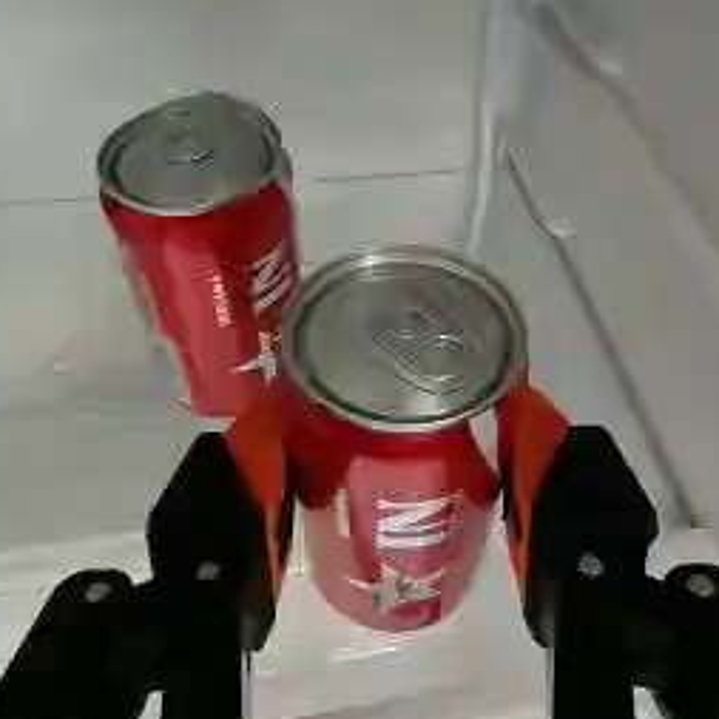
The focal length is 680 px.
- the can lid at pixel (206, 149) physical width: 5.1cm
